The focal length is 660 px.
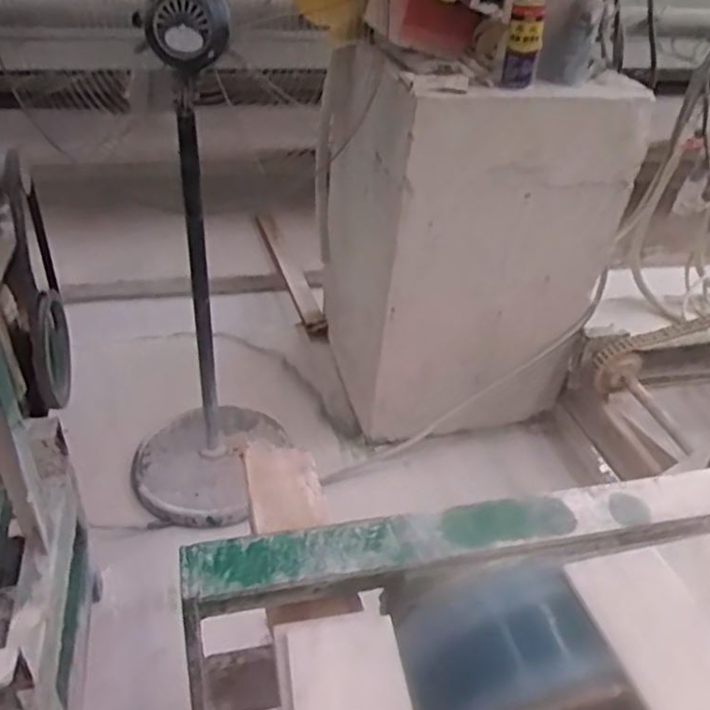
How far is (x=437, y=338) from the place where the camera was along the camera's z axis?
1.59m

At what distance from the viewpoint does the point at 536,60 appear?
4.188 feet

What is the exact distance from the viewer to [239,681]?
0.75 metres

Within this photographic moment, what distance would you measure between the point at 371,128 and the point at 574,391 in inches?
35.55

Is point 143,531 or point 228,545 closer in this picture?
point 228,545

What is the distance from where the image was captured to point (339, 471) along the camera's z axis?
169.3 cm

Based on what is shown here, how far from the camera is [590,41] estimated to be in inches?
52.01

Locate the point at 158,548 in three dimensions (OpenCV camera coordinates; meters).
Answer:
(-0.445, 0.436, 1.490)

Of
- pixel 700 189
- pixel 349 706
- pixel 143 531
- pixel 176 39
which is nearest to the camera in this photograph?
pixel 349 706

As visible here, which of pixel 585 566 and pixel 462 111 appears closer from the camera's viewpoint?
pixel 585 566

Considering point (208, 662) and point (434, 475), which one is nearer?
point (208, 662)

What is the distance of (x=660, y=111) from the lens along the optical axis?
2.56 meters

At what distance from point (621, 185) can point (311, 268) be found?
4.099 feet

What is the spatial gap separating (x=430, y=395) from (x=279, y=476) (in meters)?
0.88

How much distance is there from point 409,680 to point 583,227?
1160 millimetres

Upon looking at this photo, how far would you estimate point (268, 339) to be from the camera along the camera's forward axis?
82.34 inches

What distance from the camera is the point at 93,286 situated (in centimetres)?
223.4

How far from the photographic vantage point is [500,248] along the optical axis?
147.9 centimetres

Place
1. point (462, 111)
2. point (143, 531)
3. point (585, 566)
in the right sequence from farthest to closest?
1. point (143, 531)
2. point (462, 111)
3. point (585, 566)

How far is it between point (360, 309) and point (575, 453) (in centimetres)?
70.6

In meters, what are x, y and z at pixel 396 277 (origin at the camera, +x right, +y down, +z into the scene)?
(0.093, -0.176, 1.487)

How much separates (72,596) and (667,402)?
1772 millimetres

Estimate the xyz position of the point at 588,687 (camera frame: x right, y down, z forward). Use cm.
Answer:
(19.7, 28.1, 57.1)
